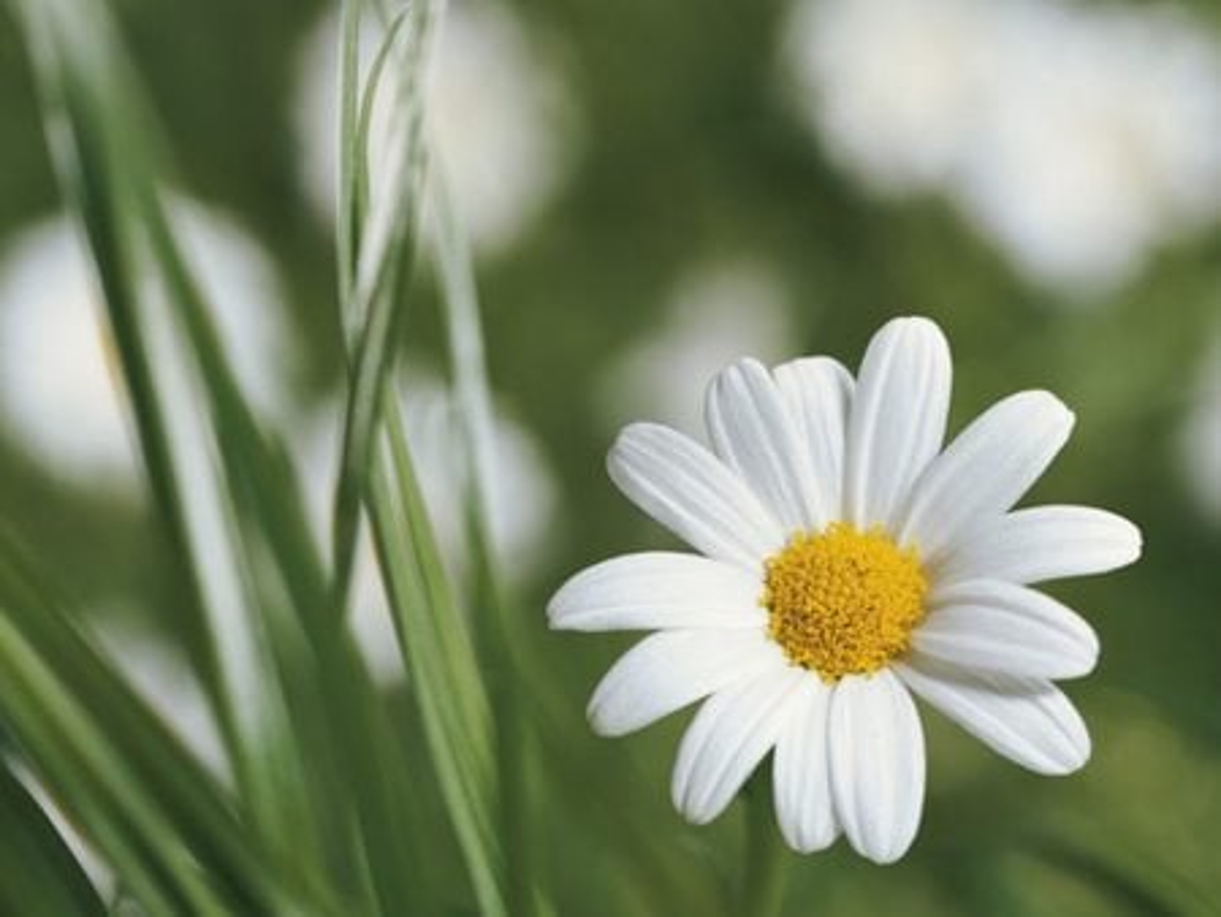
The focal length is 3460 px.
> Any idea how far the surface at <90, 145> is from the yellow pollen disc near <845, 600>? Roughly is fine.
0.06 m
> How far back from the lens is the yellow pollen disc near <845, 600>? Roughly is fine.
0.23 m
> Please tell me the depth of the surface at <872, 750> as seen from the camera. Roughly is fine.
0.23 m
